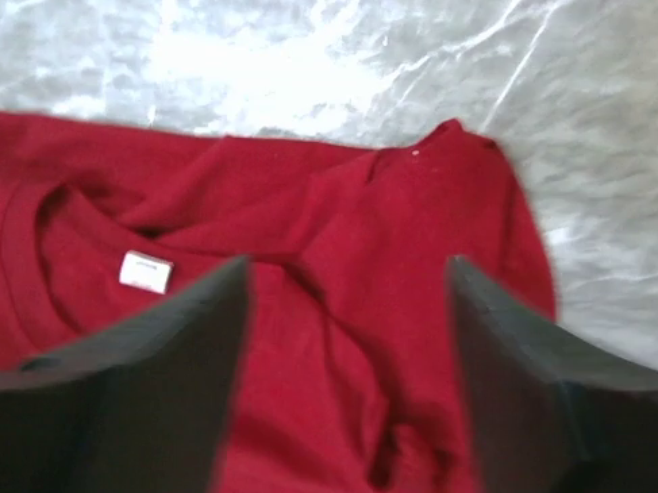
Question: Straight-line distance, gripper fingertips to the clothing? Tell me briefly.
Answer: Distance from the fingertips to the clothing: 7.7 inches.

